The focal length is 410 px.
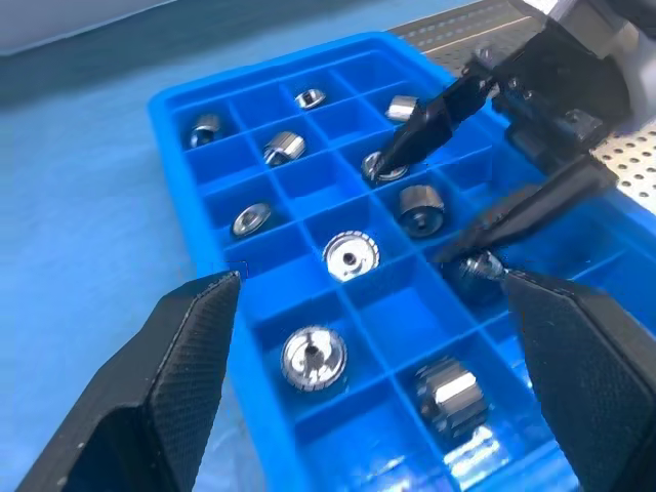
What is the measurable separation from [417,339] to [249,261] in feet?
0.38

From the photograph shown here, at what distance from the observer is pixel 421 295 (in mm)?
248

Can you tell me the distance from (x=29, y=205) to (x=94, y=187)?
58 millimetres

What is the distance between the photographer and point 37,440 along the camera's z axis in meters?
0.22

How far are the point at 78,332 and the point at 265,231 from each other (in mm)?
141

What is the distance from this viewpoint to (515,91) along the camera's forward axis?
0.592 feet

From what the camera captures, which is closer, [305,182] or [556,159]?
[556,159]

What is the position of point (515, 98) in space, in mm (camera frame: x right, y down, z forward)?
(88, -70, 187)

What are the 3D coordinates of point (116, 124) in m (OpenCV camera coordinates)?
(-0.224, -0.130, 0.420)

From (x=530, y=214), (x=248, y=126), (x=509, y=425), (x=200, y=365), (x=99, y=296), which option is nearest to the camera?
(x=200, y=365)

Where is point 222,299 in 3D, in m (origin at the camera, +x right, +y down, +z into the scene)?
(-0.023, 0.012, 0.090)

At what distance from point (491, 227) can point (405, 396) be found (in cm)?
8.6

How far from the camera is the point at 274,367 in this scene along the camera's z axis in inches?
8.51

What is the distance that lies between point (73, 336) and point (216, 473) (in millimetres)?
138

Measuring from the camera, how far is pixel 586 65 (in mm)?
163

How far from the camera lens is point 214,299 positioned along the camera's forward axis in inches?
3.34

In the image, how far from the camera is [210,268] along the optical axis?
215mm

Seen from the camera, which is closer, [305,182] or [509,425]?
[509,425]

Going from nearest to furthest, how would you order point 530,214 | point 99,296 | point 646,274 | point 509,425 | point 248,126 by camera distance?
point 530,214
point 509,425
point 646,274
point 99,296
point 248,126

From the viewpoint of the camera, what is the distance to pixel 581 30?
140mm

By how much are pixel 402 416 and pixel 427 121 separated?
5.95 inches

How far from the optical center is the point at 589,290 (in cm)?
8.0

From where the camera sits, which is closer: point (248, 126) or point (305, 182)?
point (305, 182)
